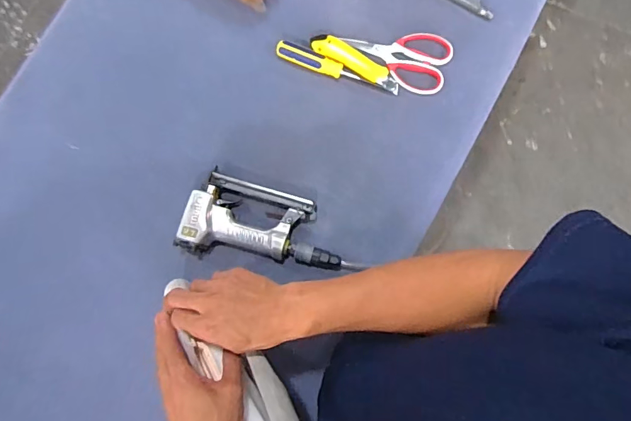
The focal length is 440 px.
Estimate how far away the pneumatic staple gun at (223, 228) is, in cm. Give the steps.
Edge pixels: (184, 208), (344, 264)
Real size ≈ 26.6 cm
Size in pixels = √((344 - 184)² + (264 - 208)²) = 170 px
Depth = focal length × real size / size in pixels = 440 × 26.6 / 170 = 68.8 cm
